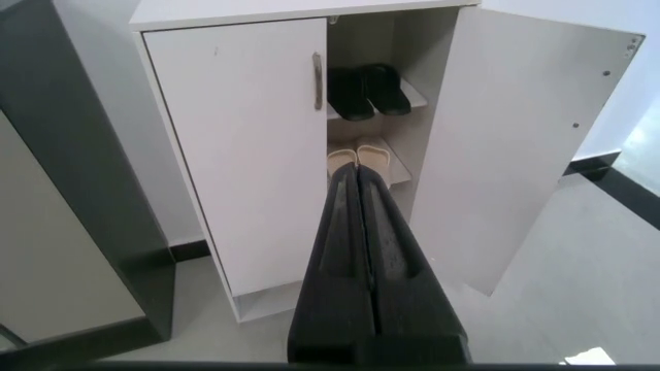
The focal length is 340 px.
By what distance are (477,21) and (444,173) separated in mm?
288

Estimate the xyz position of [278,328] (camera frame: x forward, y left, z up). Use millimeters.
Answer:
(923, 127, -374)

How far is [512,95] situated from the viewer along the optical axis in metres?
0.54

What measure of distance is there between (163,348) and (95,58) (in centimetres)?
70.0

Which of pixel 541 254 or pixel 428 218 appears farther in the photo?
pixel 541 254

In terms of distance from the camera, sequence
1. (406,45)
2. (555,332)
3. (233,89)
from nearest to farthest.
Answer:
(233,89), (406,45), (555,332)

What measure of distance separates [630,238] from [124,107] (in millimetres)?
1551

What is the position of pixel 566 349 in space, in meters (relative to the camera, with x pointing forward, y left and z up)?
(0.893, -0.631, -0.421)

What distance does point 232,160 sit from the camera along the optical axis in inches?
22.73

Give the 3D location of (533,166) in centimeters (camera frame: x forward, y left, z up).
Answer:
(56.9, -34.6, 3.8)

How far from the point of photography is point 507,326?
924 mm

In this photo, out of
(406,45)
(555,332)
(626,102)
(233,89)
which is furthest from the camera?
(626,102)

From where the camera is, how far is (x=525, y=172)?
0.58 m

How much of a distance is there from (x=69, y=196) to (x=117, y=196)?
0.585ft

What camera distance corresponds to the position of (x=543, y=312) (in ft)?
3.13

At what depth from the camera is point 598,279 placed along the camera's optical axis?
3.393 feet

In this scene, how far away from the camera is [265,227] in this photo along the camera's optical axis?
704mm

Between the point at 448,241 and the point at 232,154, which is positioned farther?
the point at 448,241

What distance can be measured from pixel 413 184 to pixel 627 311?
774mm

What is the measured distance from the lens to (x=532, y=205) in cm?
60.6

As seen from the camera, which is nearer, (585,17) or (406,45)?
(406,45)

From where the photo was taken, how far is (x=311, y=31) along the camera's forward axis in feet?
1.56

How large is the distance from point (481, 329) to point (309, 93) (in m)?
0.78
